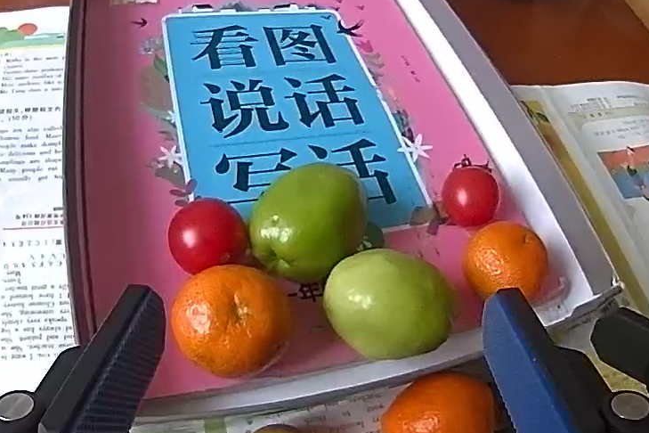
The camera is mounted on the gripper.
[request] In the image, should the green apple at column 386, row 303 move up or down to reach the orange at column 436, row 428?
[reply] down
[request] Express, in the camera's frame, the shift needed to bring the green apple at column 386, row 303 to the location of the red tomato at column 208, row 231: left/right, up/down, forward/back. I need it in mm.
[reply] left: 66mm; up: 24mm; forward: 13mm
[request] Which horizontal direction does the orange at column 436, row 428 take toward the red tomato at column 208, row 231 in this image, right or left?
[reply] left
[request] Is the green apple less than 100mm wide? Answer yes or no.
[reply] yes
